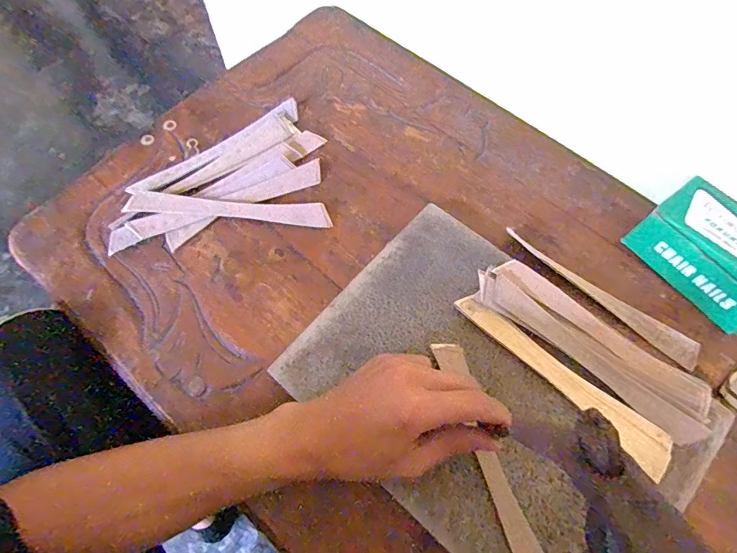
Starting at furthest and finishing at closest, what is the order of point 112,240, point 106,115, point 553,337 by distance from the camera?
point 106,115, point 112,240, point 553,337

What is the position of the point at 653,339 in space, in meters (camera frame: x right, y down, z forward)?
(0.242, 0.053, 0.381)

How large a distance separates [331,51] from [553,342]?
1.334 ft

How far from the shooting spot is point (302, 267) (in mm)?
402

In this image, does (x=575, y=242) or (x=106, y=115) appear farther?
(x=106, y=115)

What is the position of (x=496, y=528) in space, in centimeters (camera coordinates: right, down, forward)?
(8.9, 17.4, 30.8)

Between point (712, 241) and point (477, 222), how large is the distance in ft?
0.625

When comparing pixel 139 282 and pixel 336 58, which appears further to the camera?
pixel 336 58

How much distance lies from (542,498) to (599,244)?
0.773ft

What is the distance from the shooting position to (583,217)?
437 mm

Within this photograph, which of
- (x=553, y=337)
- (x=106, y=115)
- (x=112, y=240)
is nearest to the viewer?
(x=553, y=337)

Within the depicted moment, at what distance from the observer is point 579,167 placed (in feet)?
1.532

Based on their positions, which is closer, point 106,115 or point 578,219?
point 578,219

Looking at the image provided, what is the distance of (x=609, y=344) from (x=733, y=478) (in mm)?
139

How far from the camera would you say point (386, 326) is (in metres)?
0.367

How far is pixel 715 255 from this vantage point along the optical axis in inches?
14.70

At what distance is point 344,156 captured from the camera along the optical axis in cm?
45.0

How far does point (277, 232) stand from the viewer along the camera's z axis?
416mm

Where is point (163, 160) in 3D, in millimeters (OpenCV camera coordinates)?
(-211, -120, 451)

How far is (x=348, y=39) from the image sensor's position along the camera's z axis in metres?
0.537

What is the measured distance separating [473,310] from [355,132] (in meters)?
0.230

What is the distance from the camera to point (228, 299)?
38.8 cm

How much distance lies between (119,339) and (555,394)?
1.191ft
